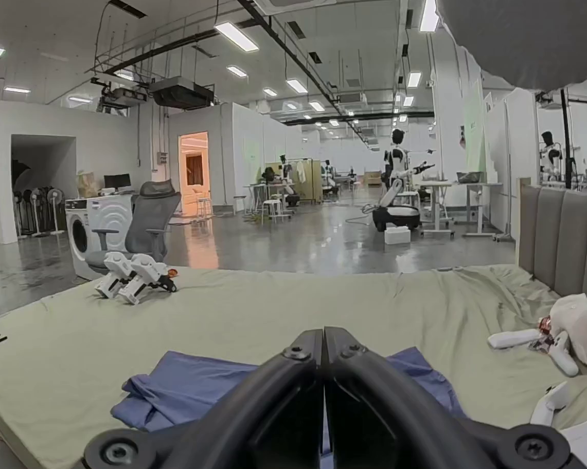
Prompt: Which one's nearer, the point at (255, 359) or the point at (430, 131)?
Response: It looks like the point at (255, 359) is nearer.

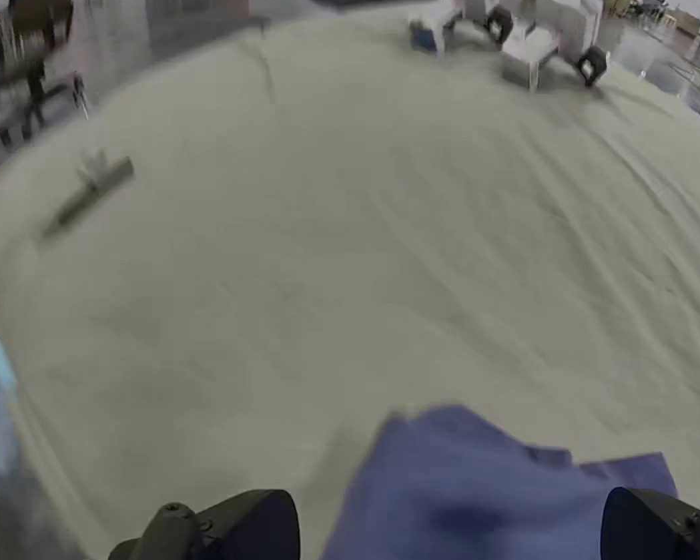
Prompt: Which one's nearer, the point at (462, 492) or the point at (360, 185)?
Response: It looks like the point at (462, 492) is nearer.

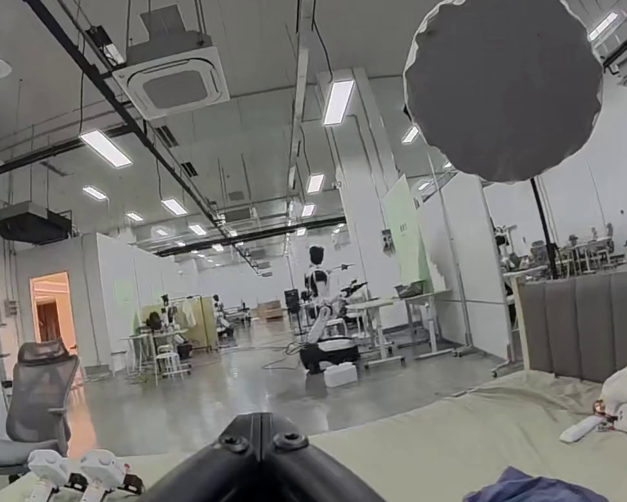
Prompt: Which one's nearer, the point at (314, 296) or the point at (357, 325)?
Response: It looks like the point at (314, 296) is nearer.

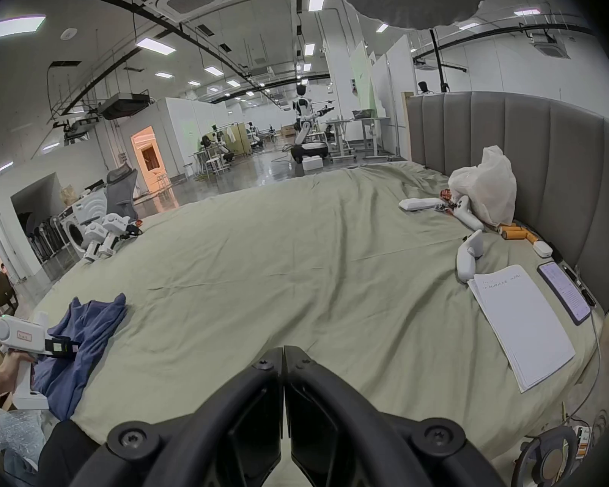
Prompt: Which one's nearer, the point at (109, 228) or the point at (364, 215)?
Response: It looks like the point at (364, 215) is nearer.

